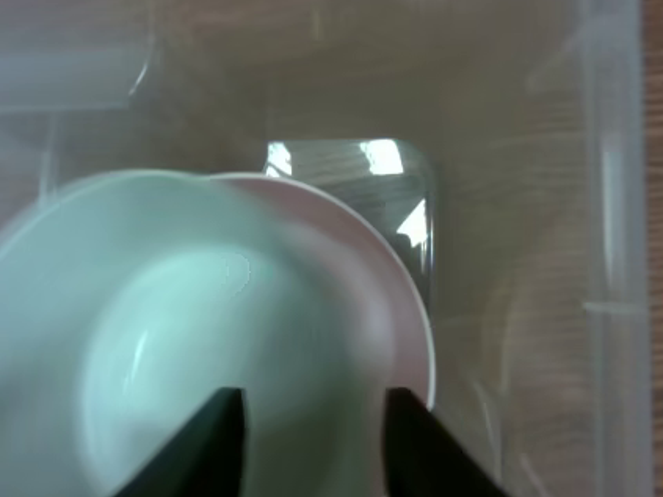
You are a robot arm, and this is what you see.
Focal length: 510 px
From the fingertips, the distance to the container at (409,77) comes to 164 millimetres.
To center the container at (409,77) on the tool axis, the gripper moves 43 millimetres to the right and 41 millimetres up.
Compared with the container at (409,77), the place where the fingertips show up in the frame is lower.
